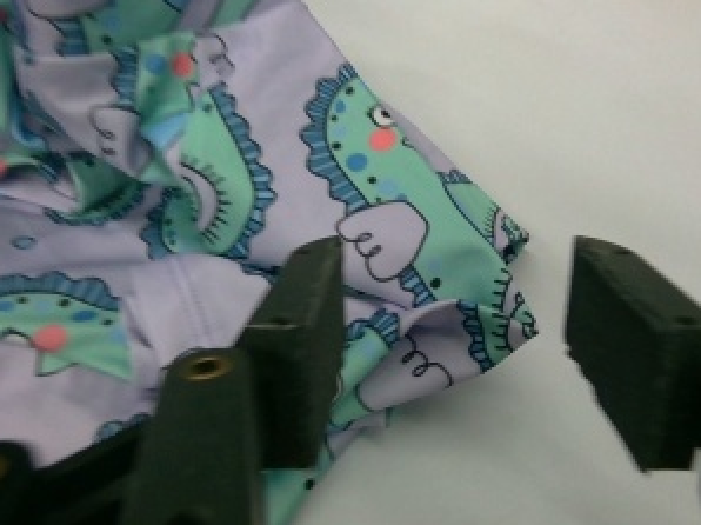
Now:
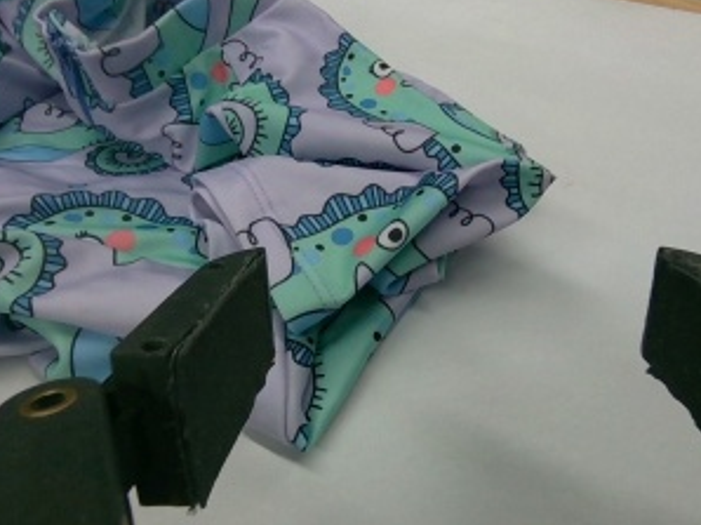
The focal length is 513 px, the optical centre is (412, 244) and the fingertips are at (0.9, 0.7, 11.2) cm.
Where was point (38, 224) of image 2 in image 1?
out of view
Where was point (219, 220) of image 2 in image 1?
[148, 344]
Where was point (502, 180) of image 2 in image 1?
[464, 323]
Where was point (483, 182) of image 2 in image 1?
[440, 324]
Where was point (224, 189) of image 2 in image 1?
[156, 306]
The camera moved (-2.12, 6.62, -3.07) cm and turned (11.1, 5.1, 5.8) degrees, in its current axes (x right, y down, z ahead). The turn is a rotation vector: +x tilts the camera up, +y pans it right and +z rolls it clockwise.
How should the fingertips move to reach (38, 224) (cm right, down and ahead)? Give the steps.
In image 1: out of view, so can't triangulate
Depth by eye ≈ 15.5 cm
Right of the camera = (x − centre x) × depth / focal length = (38 − 412) × 15.5 / 513 = -11.3 cm
Down from the camera = (y − centre y) × depth / focal length = (224 − 244) × 15.5 / 513 = -0.6 cm
Offset = (right, down, depth) − fingertips = (-11.3, -0.6, 15.5) − (0.9, 0.7, 11.2) = (-12.2, -1.3, 4.3) cm
Between the fingers? no
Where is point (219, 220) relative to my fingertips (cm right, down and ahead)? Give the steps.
In image 1: (148, 344)
Lens distortion: small
Without the rotation = (148, 344) rotated by (-11.1, -5.1, -5.8) degrees = (85, 494)
Disparity in y = 494 − 220 = 274 px
Pixels from centre = 494 − 244 = 250 px
Depth = (focal length × move down − pixels from centre × move ahead) / disparity = (513 × 6.62 − 250 × (-3.07)) / 274 = (3396.06 − (-767.5)) / 274 = 4163.56 / 274 = 15.2 cm
Right of the camera = (x − centre x) × depth / focal length = (219 − 412) × 15.2 / 513 = -5.7 cm
Down from the camera = (y − centre y) × depth / focal length = (220 − 244) × 15.2 / 513 = -0.7 cm
Offset = (right, down, depth) − fingertips = (-5.7, -0.7, 15.2) − (0.9, 0.7, 11.2) = (-6.6, -1.4, 4.0) cm
Between the fingers? no
